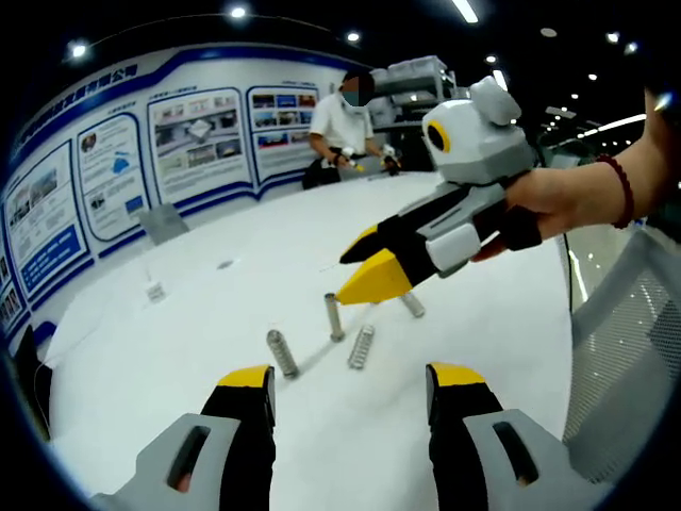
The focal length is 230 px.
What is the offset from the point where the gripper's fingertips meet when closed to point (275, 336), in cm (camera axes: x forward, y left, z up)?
(5.6, 6.2, -0.4)

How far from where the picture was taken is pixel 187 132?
1.41m

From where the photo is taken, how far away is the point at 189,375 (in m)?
0.19

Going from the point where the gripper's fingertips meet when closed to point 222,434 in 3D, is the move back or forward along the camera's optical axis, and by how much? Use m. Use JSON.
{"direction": "back", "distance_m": 0.068}

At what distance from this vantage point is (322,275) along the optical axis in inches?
14.53

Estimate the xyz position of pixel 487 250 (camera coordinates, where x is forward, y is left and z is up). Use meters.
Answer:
(0.170, -0.124, 0.009)

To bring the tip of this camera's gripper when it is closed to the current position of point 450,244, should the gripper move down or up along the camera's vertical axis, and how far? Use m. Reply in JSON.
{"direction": "up", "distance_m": 0.068}

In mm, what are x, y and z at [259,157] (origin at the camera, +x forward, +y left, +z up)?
(2038, 903, 1078)

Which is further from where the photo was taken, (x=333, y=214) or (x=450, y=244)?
(x=333, y=214)

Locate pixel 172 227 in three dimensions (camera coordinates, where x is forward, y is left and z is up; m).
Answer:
(1.133, 1.122, 0.219)

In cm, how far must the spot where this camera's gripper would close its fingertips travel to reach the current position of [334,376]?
9.4

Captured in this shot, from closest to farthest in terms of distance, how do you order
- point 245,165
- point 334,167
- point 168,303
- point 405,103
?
1. point 168,303
2. point 334,167
3. point 245,165
4. point 405,103

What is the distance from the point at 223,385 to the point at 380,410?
13.4 centimetres

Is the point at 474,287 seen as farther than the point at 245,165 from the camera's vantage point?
No

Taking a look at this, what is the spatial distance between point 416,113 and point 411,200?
6.261ft

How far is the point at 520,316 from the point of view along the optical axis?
0.704 feet

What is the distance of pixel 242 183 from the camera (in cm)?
200.9

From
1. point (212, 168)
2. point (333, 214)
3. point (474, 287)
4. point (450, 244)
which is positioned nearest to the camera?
point (450, 244)

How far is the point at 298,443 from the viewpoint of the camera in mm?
133

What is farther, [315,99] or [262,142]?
[315,99]

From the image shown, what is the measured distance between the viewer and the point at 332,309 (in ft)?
0.71

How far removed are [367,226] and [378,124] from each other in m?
2.40

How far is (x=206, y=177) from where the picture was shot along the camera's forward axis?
5.624 feet

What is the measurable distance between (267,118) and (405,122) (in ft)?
4.83

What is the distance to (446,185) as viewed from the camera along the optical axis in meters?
0.18

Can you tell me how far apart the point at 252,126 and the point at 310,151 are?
0.80 m

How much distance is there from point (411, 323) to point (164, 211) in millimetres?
1587
